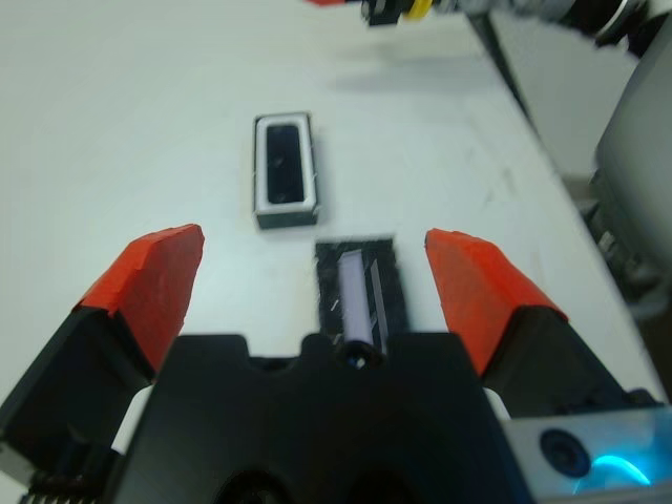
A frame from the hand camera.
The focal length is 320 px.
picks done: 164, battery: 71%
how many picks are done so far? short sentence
164 picks are done so far.

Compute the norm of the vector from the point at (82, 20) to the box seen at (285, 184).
45.3 cm

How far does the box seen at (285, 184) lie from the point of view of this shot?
23.2 cm.

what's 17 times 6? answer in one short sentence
17 times 6 is 102.

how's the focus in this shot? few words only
Soft and slightly blurry

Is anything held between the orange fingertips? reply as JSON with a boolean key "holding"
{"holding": false}

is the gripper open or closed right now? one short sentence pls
The gripper is open.

